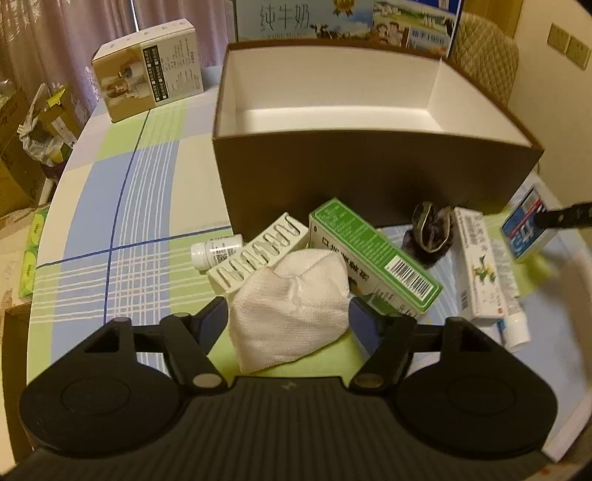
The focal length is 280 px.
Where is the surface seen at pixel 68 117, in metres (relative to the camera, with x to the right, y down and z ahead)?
(-0.753, -0.404, 0.649)

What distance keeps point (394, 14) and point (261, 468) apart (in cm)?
68.9

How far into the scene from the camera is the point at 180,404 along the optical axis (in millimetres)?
50

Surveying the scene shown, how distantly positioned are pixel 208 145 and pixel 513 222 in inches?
15.88

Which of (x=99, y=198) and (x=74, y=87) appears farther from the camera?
(x=74, y=87)

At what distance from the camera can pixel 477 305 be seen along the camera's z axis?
0.197 metres

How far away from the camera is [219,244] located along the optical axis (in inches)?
9.26

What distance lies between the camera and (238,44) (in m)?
0.306

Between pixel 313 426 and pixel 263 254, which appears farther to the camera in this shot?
pixel 263 254

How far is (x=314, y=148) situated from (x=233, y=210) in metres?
0.086

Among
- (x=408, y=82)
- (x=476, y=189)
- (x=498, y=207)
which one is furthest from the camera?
(x=408, y=82)

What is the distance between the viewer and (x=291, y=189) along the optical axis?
0.707 ft

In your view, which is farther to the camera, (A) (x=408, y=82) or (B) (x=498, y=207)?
(A) (x=408, y=82)

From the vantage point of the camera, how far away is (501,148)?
19.5 centimetres

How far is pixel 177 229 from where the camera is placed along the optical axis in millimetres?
274

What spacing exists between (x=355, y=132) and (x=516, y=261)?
0.848 feet

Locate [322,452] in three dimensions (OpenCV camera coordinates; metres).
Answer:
(0.006, 0.040, 0.040)

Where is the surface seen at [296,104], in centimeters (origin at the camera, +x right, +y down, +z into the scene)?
(1.0, -20.8, 40.0)

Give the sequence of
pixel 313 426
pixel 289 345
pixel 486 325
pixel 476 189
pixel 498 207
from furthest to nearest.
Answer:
pixel 498 207, pixel 476 189, pixel 486 325, pixel 289 345, pixel 313 426

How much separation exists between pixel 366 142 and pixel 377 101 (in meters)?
0.291

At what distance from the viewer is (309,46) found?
1.058 ft

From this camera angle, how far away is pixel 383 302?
0.200 metres

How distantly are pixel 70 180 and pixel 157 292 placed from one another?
0.267 metres
